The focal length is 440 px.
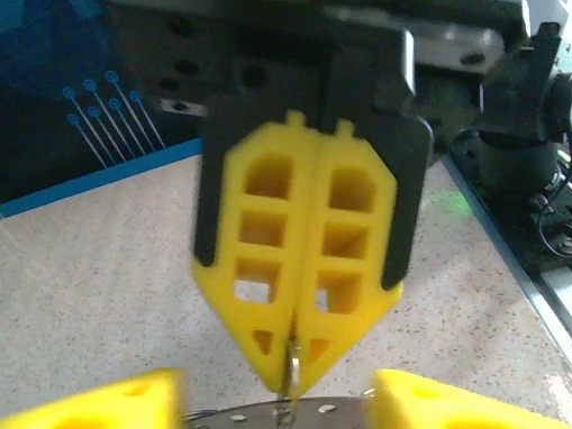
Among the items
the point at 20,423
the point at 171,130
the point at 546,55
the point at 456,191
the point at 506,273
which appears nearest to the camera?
the point at 20,423

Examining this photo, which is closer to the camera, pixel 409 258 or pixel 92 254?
pixel 409 258

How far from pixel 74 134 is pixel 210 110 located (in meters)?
0.684

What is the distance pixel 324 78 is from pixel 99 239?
53.6 centimetres

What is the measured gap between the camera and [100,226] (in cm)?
59.2

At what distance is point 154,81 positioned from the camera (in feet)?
0.399

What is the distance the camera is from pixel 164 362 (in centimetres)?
39.2

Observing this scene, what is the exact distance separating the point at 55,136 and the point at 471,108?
705 millimetres

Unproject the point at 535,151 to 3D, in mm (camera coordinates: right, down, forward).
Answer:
(201, -51, 360)

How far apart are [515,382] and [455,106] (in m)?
0.244

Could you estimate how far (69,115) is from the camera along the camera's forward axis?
668mm

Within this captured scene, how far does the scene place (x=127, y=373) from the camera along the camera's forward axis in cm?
39.4

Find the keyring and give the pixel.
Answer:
[333,413]

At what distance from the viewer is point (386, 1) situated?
0.107 meters

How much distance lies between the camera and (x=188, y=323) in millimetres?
417

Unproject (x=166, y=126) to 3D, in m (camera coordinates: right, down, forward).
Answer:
(-0.190, -0.140, 0.694)

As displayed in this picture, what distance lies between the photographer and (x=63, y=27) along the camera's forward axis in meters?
0.589

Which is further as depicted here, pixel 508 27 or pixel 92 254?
pixel 92 254
